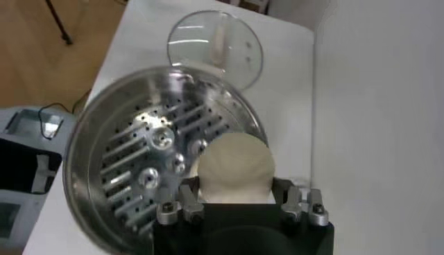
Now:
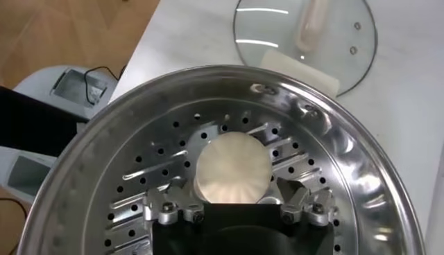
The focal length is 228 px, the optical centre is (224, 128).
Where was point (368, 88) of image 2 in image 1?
[261, 82]
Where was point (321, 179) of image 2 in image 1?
[226, 126]
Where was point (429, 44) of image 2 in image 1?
[293, 52]
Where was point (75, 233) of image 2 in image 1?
[84, 172]
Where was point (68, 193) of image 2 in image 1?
[80, 144]
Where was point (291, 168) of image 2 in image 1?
[208, 123]
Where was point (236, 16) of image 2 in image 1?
[168, 46]
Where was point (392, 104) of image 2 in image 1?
[277, 90]
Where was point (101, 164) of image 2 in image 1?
[95, 132]
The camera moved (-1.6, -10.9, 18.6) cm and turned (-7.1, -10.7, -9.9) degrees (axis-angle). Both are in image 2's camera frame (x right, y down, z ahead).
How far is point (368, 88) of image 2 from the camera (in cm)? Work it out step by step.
Same point in image 1: (261, 82)
Lens distortion: small
Corrected for the turn = (261, 82) rotated by (7.1, 10.7, 9.9) degrees = (319, 60)
Parallax in x = 319 - 368 = -49 px
Pixels from centre = 319 - 224 = 95 px
Depth = (focal length × move right - pixels from centre × move ahead) / parallax = (228 × (-1.6) - 95 × 18.6) / (-49) = (-364.8 - 1767) / (-49) = -2131.8 / (-49) = 43.5 cm
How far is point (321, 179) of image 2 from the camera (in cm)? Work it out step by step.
Same point in image 1: (226, 126)
Lens distortion: small
Corrected for the turn = (226, 126) rotated by (7.1, 10.7, 9.9) degrees = (272, 101)
Parallax in y = 101 - 179 = -78 px
Pixels from centre = 101 - 128 = -27 px
Depth = (focal length × move down - pixels from centre × move ahead) / parallax = (228 × (-10.9) - (-27) × 18.6) / (-78) = (-2485.2 - (-502.2)) / (-78) = -1983 / (-78) = 25.4 cm
